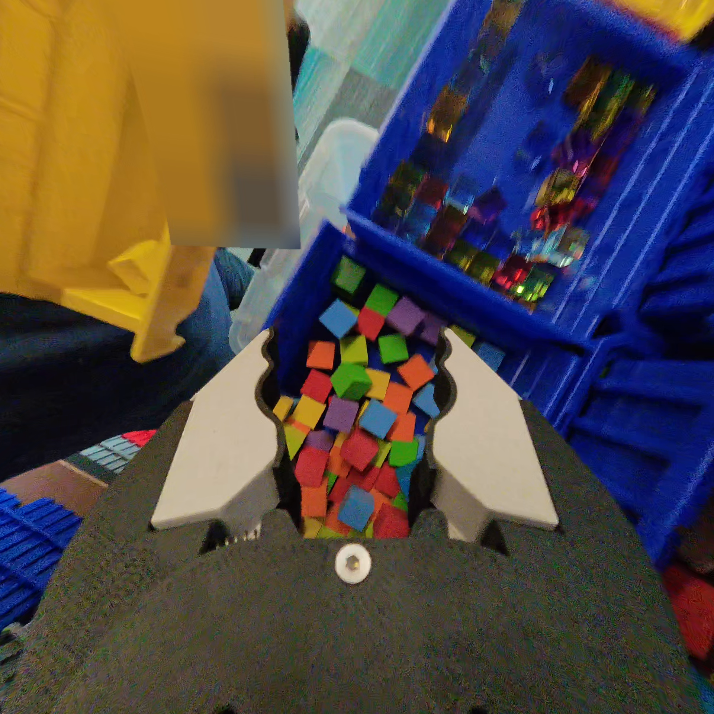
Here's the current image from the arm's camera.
[request] depth from camera for point (107, 432)
[reply] Around 316 mm
[request] Could you estimate how far point (610, 701) is from the camera?
[reply] Around 37 mm
[request] Estimate how far from the lens point (185, 511) is.
[reply] Around 60 mm
[request] Depth check: is point (398, 502) in front of point (45, 263) from the camera's point of view?
[reply] No
[request] Using depth, how far is point (185, 511) from point (348, 265)?
[reply] Around 233 mm
[request] Please estimate how far point (610, 701) lies from point (45, 263).
[reply] Around 300 mm
[request] Need depth of point (348, 265) from the camera.
[reply] Around 263 mm
[request] What's the distance from my viewpoint to point (489, 49)?
[reply] Around 263 mm
